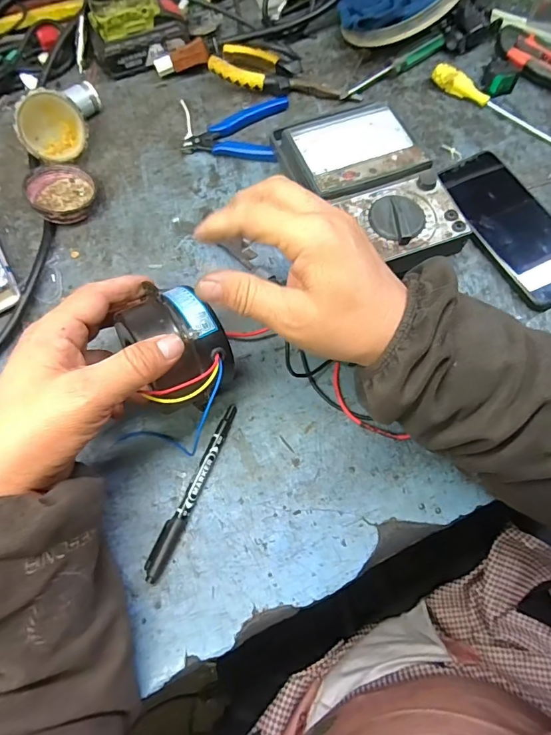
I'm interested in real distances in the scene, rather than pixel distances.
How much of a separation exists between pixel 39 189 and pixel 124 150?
0.316 ft

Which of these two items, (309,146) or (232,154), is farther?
(232,154)

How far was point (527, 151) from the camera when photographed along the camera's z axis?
454 mm

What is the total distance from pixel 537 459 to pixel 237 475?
20.5 cm

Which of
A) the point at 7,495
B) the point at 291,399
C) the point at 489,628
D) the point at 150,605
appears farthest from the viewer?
the point at 489,628

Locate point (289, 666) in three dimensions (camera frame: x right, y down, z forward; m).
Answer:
(0.016, 0.338, 0.488)

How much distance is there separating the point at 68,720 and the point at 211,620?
0.097 m

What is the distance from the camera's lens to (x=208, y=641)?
295mm

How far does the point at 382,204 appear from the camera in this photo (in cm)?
36.8

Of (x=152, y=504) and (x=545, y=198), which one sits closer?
(x=152, y=504)

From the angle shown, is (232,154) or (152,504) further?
(232,154)

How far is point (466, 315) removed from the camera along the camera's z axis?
0.271m

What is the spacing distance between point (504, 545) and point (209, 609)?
1.195 ft

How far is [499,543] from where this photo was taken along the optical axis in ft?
1.629

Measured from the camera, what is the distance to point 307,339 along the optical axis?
0.847 ft

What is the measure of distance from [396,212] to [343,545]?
0.267m

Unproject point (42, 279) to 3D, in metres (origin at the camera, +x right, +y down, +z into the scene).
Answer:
(-0.214, -0.081, 0.398)

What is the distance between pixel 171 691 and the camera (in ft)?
3.132

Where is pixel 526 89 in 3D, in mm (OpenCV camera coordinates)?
(282, -312, 486)

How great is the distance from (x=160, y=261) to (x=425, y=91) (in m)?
0.354

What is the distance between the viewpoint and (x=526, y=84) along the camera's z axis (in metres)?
0.487

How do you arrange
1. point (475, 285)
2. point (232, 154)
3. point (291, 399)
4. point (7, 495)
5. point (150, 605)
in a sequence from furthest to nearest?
point (232, 154), point (475, 285), point (291, 399), point (150, 605), point (7, 495)

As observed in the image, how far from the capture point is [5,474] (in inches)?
8.65
